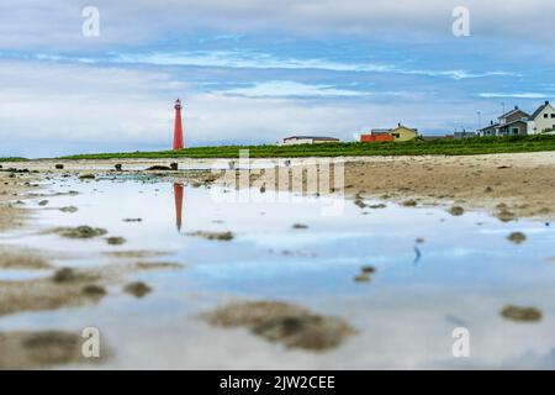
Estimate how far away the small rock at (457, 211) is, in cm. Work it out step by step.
Edges: (447, 210), (464, 210)
True size: about 32.5 cm
Apparent size = 464 - 447 = 17 px
Focal length: about 730 px
Depth = focal length * true size / apparent size = 730 * 32.5 / 17 = 1395.6 cm
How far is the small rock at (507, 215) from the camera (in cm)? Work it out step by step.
Edges: (496, 215), (515, 215)
True size: about 33.3 cm
Apparent size = 515 - 496 = 19 px
Depth = focal length * true size / apparent size = 730 * 33.3 / 19 = 1279.4 cm
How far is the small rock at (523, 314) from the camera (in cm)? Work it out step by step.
Edges: (500, 311), (542, 316)
True size: about 35.3 cm
Apparent size = sqrt((542 - 500)^2 + (316 - 311)^2) = 42 px
Depth = focal length * true size / apparent size = 730 * 35.3 / 42 = 613.5 cm
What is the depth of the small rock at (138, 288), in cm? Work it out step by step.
Edges: (127, 284), (149, 293)
True size: about 22.6 cm
Apparent size = sqrt((149 - 127)^2 + (293 - 284)^2) = 24 px
Depth = focal length * true size / apparent size = 730 * 22.6 / 24 = 687.4 cm
